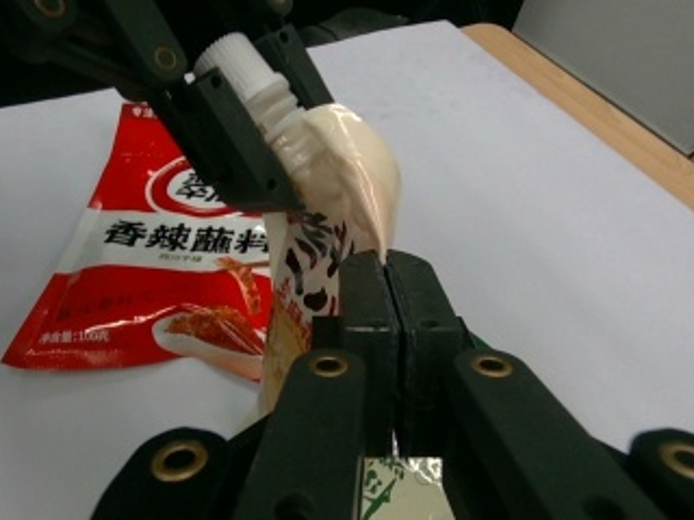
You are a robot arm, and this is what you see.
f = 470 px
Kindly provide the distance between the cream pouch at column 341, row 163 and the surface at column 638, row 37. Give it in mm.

1549

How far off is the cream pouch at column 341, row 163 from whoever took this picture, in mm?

94

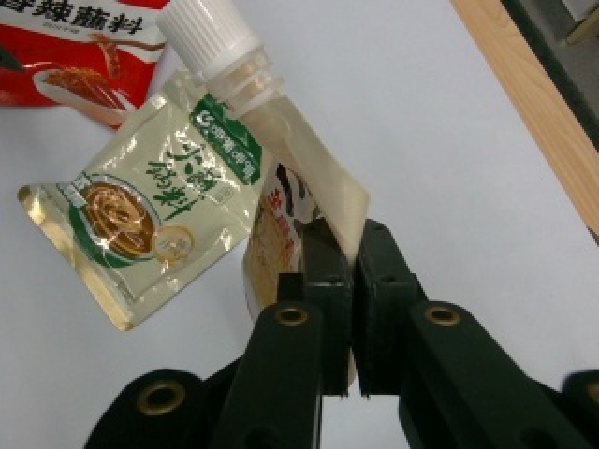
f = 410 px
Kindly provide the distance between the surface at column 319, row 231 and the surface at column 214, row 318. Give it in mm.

208

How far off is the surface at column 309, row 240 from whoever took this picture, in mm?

95

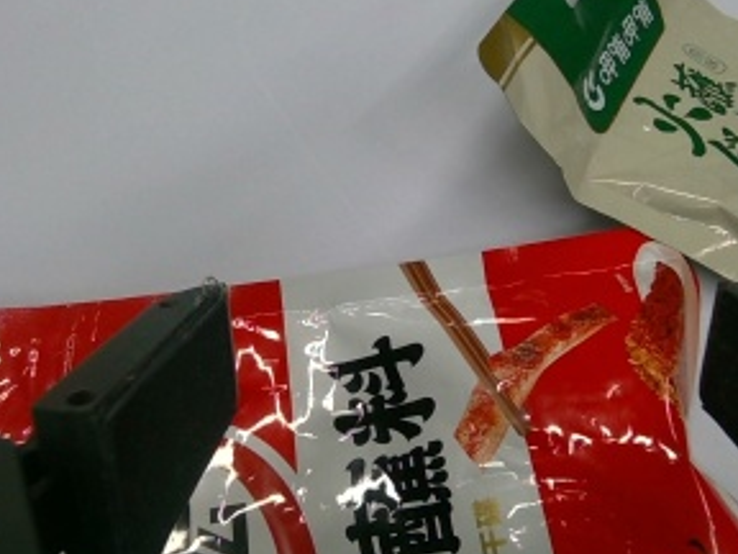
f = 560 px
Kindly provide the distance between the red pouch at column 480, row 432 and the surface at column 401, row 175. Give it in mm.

90

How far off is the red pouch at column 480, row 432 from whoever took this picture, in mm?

134

